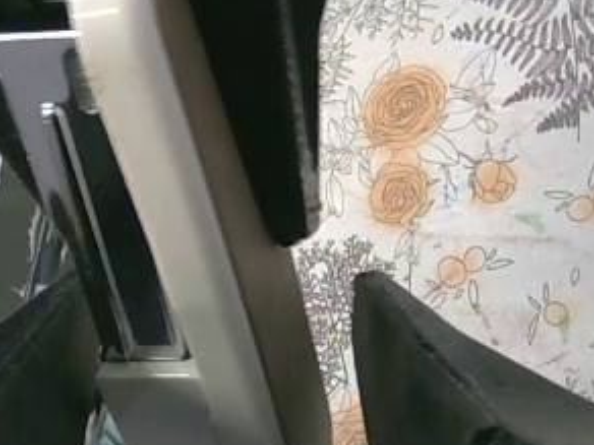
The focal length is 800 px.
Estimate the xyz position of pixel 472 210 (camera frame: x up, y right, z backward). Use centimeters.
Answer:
(0.5, 6.8, -31.7)

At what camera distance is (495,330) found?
0.971 feet

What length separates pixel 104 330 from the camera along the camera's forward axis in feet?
0.359

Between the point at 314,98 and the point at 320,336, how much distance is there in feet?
0.789

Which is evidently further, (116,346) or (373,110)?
(373,110)

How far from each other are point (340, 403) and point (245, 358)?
22.2 cm

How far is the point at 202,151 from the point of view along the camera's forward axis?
0.090 meters

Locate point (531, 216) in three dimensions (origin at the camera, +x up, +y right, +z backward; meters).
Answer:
(0.003, 0.087, -0.303)

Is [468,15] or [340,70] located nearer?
[468,15]

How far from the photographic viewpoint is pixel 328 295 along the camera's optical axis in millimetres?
339

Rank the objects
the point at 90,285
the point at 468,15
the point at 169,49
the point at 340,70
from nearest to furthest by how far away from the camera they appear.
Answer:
the point at 169,49 → the point at 90,285 → the point at 468,15 → the point at 340,70

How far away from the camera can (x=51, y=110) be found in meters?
0.095

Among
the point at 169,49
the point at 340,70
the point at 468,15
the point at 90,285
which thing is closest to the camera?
the point at 169,49

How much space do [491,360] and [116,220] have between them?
5.0 centimetres

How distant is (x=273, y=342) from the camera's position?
11.0 centimetres

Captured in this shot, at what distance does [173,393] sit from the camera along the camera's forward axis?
11.0 cm

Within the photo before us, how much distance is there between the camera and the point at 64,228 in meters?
0.104

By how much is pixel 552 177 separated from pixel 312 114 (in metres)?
0.222

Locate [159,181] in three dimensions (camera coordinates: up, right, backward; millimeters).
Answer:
(5, -16, -90)

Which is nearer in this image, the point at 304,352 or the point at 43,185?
the point at 43,185

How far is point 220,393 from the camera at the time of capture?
0.106m

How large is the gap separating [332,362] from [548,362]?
85 mm

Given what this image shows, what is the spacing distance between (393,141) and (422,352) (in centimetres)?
25.0
